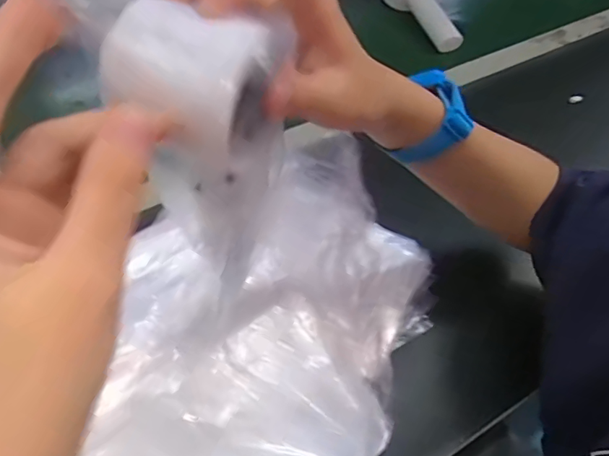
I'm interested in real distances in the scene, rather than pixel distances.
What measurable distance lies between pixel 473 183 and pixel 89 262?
0.970 feet

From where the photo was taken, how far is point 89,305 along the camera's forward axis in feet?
0.448

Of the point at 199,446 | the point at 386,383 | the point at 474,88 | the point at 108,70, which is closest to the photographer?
the point at 108,70

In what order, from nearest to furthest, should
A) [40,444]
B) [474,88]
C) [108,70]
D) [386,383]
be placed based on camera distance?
[40,444], [108,70], [386,383], [474,88]

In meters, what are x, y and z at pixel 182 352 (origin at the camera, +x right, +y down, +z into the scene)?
(-0.086, 0.088, 0.352)

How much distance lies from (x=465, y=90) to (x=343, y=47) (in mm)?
468

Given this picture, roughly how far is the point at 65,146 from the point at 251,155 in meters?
0.070

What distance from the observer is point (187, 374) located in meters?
0.347

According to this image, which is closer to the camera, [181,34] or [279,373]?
[181,34]

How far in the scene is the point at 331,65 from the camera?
23.7 cm

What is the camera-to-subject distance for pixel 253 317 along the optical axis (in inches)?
14.81

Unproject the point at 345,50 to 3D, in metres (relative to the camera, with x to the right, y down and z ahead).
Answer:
(0.019, -0.083, 0.238)

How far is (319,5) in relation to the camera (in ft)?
0.719

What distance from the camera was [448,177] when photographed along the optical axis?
1.186 feet

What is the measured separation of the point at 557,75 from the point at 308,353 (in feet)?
1.799

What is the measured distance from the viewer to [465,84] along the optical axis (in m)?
0.657

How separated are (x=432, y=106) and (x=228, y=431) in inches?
9.76

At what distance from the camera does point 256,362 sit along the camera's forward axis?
0.363m

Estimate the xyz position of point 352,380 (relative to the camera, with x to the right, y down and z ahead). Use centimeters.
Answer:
(3.5, 11.2, 36.9)

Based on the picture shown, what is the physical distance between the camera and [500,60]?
0.670 m

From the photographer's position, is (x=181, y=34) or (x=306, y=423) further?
(x=306, y=423)

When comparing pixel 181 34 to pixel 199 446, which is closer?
pixel 181 34

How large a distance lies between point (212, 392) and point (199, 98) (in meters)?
0.236
